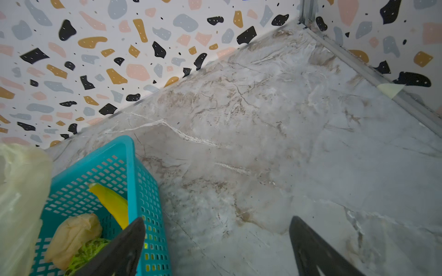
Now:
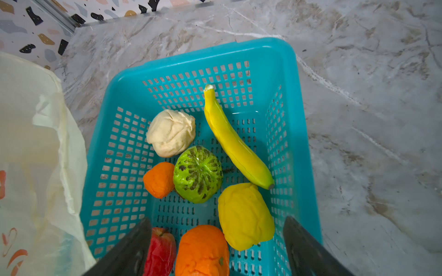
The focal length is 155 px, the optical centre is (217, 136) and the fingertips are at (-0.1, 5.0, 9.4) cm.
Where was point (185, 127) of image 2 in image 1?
[82, 227]
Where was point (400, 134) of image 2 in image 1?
[242, 154]
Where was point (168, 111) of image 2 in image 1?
[68, 220]
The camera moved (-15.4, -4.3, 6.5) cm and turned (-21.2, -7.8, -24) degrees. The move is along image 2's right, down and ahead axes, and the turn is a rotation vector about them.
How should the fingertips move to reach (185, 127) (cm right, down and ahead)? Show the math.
In image 1: (82, 227)
Lens distortion: small
Corrected for the turn = (82, 227) rotated by (21.2, 7.8, 24) degrees = (113, 111)
Shift in x = 113 - 185 = -72 px
Pixels from centre = 113 - 217 = -104 px
Depth = (focal length × move right - pixels from centre × move ahead) / shift = (155 × (-15.4) - (-104) × 6.5) / (-72) = (-2387 - (-676)) / (-72) = -1711 / (-72) = 23.8 cm
Right of the camera = (x - centre x) × depth / focal length = (185 - 217) × 23.8 / 155 = -4.9 cm
Down from the camera = (y - centre y) × depth / focal length = (127 - 136) × 23.8 / 155 = -1.4 cm
From the fingertips = (right, down, depth) - fingertips = (-4.9, -1.4, 23.8) - (-0.1, 5.0, 9.4) = (-4.8, -6.4, 14.4) cm
Between the fingers? no
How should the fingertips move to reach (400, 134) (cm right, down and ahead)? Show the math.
In image 1: (242, 154)
Lens distortion: small
Corrected for the turn = (242, 154) rotated by (21.2, 7.8, 24) degrees = (267, 111)
Shift in x = 267 - 400 = -133 px
Pixels from centre = 267 - 217 = 50 px
Depth = (focal length × move right - pixels from centre × move ahead) / shift = (155 × (-15.4) - 50 × 6.5) / (-133) = (-2387 - 325) / (-133) = -2712 / (-133) = 20.4 cm
Right of the camera = (x - centre x) × depth / focal length = (400 - 217) × 20.4 / 155 = 24.1 cm
Down from the camera = (y - centre y) × depth / focal length = (134 - 136) × 20.4 / 155 = -0.3 cm
From the fingertips = (right, down, depth) - fingertips = (24.1, -0.3, 20.4) - (-0.1, 5.0, 9.4) = (24.2, -5.3, 11.0) cm
Between the fingers? no
